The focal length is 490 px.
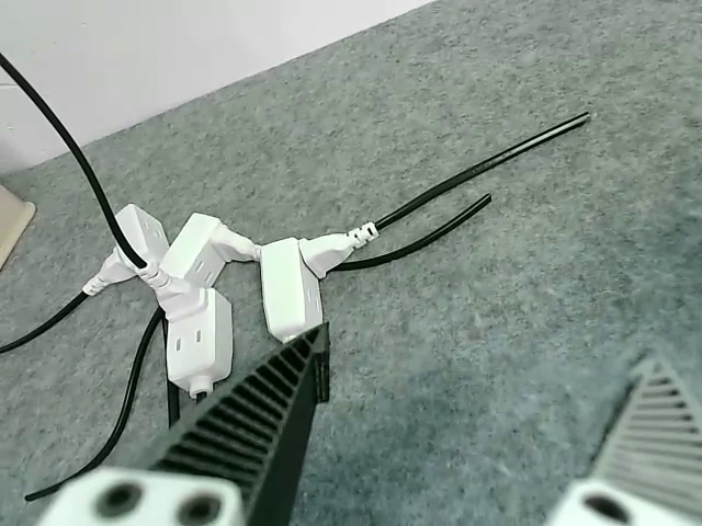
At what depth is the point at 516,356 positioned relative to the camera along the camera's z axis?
0.661 feet

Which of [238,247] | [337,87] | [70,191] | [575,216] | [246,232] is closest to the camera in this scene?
[575,216]

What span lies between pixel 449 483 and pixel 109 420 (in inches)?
7.27

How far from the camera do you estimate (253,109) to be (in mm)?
402

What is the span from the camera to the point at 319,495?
19.9 cm

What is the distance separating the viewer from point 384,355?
0.735 ft

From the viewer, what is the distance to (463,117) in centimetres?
30.0

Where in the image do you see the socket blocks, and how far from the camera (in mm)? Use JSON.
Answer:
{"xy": [292, 290], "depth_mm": 230}

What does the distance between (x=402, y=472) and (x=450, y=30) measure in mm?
307

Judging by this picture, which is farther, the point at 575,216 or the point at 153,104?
the point at 153,104

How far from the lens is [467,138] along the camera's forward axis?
288 millimetres

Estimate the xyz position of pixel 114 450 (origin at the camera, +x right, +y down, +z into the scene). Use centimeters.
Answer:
(-11.9, 9.4, 25.3)

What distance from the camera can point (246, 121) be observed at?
0.40m

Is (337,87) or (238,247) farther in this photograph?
(337,87)

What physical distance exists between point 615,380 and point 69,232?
0.39 meters

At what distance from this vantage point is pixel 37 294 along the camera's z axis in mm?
362

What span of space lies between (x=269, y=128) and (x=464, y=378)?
0.832ft

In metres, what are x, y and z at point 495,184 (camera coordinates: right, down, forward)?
(0.077, -0.042, 0.259)
